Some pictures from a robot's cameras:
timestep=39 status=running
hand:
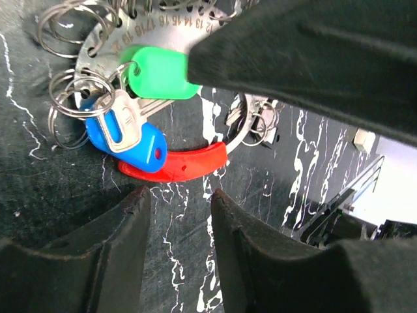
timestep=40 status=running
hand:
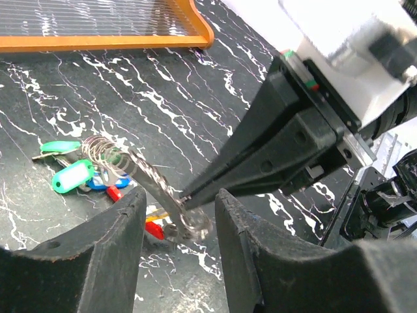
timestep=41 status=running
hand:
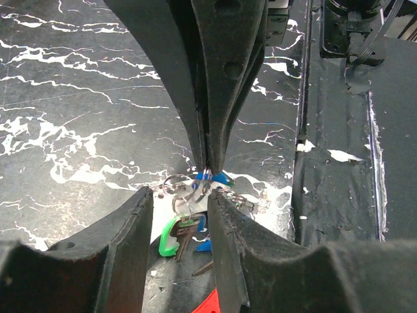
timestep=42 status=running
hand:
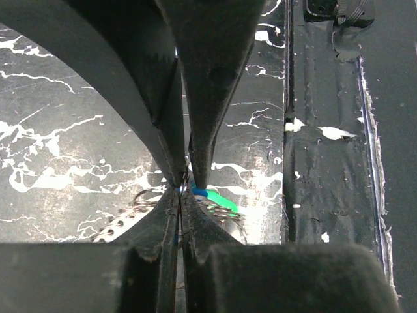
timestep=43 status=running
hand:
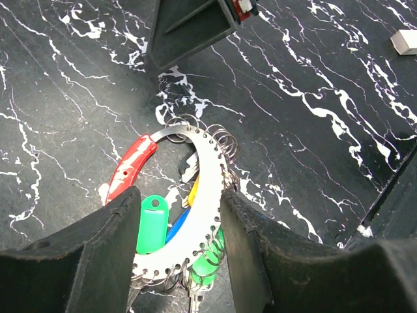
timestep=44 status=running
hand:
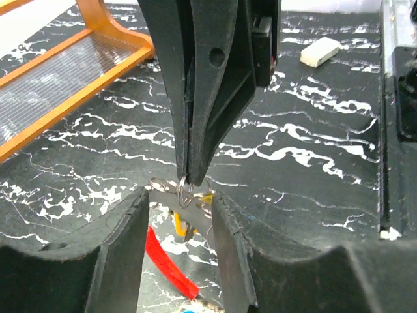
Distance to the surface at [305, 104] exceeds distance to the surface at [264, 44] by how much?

23.6 cm

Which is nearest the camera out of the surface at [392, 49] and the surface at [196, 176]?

the surface at [196, 176]

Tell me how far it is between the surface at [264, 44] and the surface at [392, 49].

41.4 cm

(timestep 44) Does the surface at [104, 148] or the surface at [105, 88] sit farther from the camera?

the surface at [105, 88]

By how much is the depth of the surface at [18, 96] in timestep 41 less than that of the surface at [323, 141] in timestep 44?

6.9 cm

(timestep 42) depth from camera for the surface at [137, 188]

21.6 cm

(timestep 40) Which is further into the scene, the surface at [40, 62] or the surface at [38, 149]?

the surface at [40, 62]

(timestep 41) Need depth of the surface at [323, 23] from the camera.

35.8 cm

